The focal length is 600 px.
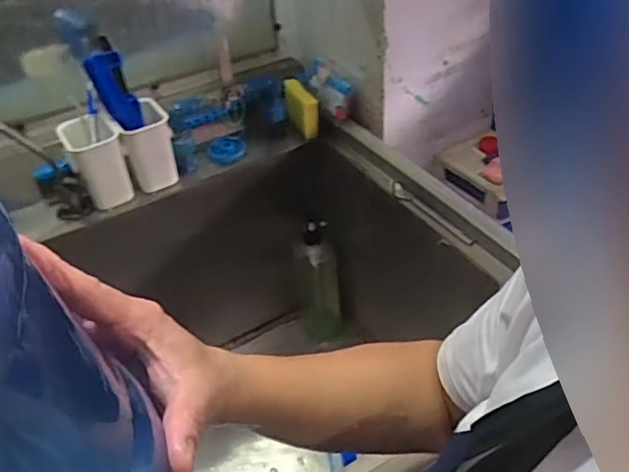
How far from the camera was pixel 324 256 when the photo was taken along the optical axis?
3.366 ft

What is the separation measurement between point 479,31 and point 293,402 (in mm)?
737

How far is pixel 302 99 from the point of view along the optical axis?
3.162 ft

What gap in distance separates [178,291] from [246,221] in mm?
167

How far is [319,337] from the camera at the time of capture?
47.54 inches

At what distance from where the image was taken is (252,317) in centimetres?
112.0

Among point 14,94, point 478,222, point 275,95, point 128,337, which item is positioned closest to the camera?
point 128,337

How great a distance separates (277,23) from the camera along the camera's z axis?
40.06 inches

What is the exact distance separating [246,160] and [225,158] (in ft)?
0.11

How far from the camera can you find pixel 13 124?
0.89 meters

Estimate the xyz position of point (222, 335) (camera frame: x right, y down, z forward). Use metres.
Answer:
(-0.172, 0.187, 1.125)

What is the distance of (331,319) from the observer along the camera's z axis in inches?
47.18

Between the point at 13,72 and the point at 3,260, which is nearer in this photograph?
the point at 3,260

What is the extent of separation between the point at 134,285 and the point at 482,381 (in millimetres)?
726

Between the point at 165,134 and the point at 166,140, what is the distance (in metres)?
0.01

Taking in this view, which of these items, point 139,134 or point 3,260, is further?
point 139,134

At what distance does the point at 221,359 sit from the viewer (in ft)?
1.19

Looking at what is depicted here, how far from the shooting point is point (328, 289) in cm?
108.0

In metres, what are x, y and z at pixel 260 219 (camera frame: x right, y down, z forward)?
(-0.091, -0.027, 1.011)

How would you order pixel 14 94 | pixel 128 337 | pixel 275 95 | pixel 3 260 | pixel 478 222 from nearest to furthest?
pixel 3 260, pixel 128 337, pixel 478 222, pixel 14 94, pixel 275 95

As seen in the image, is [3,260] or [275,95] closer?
[3,260]

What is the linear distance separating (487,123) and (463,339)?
2.418ft

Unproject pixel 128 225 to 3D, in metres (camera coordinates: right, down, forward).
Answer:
(-0.281, -0.016, 0.901)
